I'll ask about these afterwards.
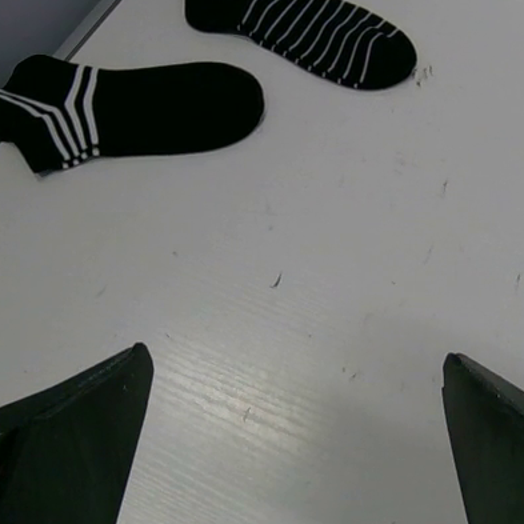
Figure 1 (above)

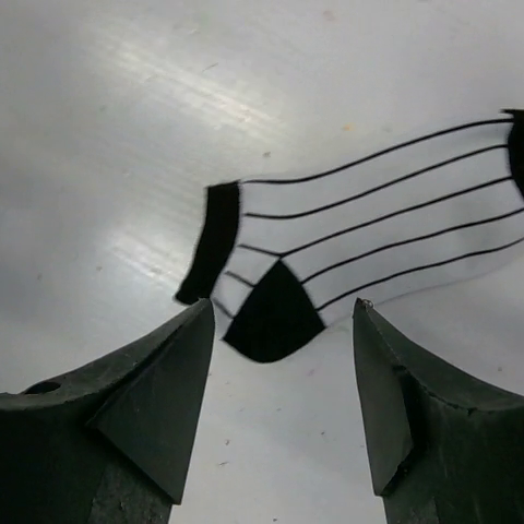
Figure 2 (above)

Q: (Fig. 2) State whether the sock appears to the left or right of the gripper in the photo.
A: right
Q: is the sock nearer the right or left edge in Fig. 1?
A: left
